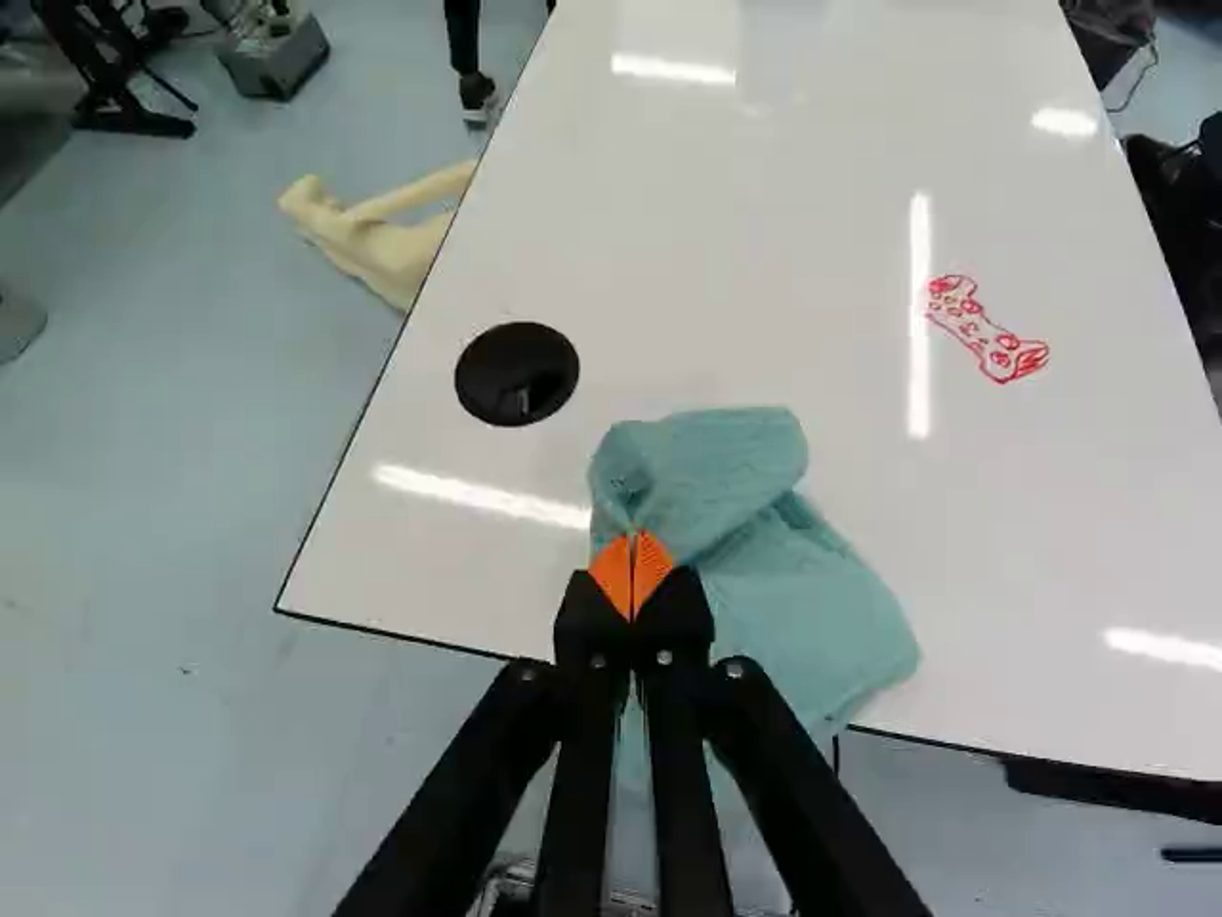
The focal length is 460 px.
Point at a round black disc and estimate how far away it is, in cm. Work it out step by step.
Pixel: (516, 375)
Edge pixels: (455, 374), (579, 374)
Span in pixels = 579 - 455 = 124 px
True span: about 8.9 cm
Depth = focal length * true span / span in pixels = 460 * 8.9 / 124 = 33.0 cm
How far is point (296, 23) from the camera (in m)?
1.641
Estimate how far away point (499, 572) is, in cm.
27.4
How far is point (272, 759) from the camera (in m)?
0.868
